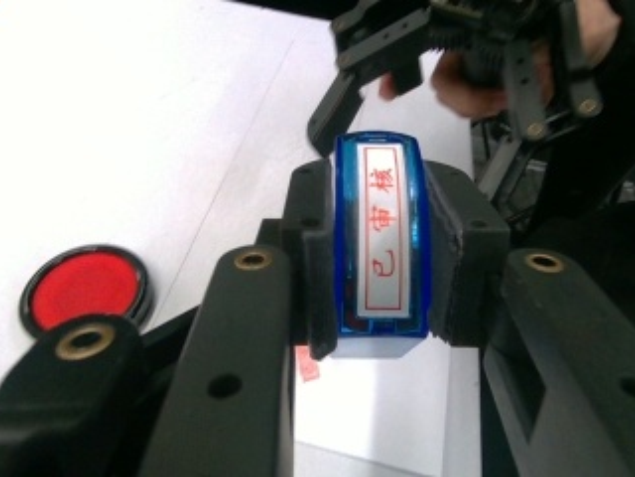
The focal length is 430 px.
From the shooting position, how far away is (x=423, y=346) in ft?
0.88

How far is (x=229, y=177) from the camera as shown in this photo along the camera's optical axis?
0.34 metres

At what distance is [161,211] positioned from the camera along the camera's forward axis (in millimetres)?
315

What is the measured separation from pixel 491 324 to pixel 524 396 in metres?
0.02

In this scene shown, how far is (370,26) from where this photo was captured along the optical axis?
0.714 ft

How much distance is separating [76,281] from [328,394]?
162mm

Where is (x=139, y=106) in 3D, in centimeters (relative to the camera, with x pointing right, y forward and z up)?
(-15.4, 38.4, 11.5)

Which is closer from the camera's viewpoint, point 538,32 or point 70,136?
point 538,32

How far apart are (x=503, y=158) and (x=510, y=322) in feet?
0.38

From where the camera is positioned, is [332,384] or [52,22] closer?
[332,384]

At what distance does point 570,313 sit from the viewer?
0.06 meters

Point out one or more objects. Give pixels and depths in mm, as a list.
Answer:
- stamp (380,239): 99 mm

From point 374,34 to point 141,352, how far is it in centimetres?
19.5

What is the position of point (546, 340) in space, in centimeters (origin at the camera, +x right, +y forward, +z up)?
(3.4, 6.1, -1.5)

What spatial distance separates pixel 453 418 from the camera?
241mm

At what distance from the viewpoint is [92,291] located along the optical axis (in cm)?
26.0

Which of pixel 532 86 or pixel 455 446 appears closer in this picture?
pixel 532 86

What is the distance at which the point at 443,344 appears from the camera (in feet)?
0.88
